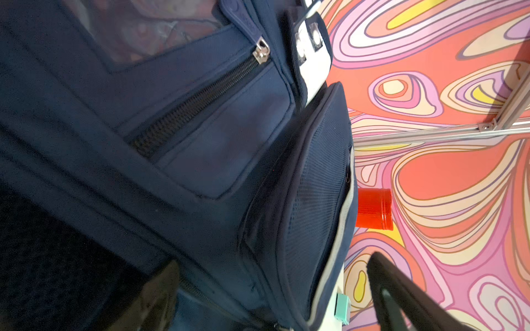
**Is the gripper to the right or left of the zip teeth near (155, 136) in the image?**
right

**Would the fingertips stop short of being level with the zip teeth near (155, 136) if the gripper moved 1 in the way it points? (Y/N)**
N

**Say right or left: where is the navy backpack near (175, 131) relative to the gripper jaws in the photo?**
left

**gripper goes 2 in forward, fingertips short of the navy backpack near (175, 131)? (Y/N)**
N

